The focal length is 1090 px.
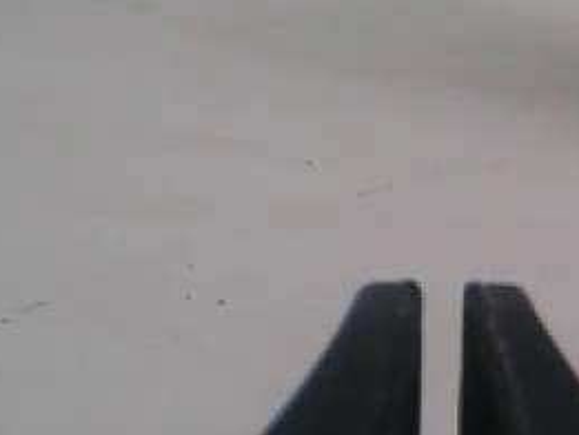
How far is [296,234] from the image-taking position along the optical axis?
36.1 cm

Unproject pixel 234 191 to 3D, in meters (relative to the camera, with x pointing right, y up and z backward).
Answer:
(-0.018, 0.009, -0.373)

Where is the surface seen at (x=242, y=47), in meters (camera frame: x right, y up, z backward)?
(-0.019, 0.066, -0.429)

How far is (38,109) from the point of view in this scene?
15.55 inches

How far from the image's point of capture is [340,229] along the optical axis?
0.364 m

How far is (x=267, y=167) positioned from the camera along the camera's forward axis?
38.2 centimetres

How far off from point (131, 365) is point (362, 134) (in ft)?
0.407

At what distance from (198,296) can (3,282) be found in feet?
0.183

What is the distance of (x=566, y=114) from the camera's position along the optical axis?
41.6 centimetres

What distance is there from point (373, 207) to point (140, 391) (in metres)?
0.101

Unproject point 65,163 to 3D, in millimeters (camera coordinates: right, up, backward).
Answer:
(-73, 19, -377)

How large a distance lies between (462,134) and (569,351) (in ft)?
0.332

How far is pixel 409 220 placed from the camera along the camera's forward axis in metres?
0.369

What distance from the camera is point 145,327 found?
33.2cm

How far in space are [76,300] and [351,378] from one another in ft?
0.825

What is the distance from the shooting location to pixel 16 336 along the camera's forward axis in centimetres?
32.8

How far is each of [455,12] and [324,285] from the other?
0.168m

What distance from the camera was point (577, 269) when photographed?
1.176 ft

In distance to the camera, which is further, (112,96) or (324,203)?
(112,96)
